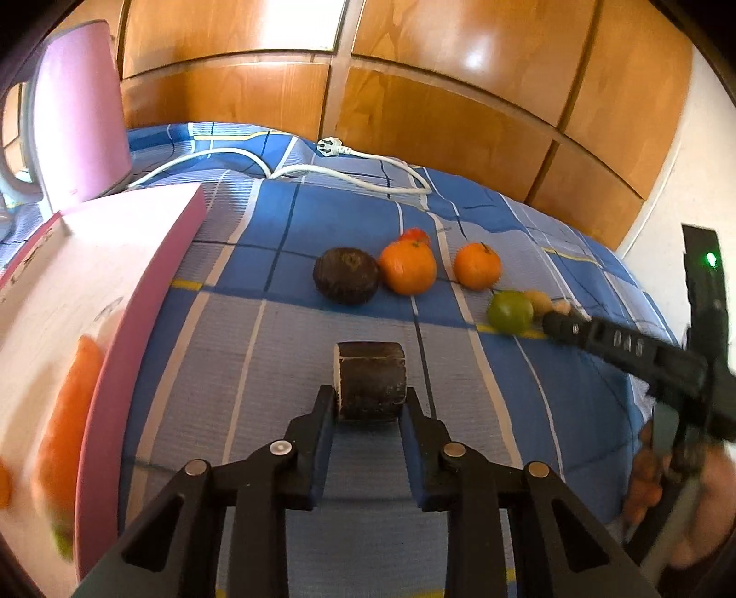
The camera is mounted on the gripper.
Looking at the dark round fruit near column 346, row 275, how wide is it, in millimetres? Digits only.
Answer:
39
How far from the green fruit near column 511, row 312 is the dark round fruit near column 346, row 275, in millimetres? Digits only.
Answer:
110
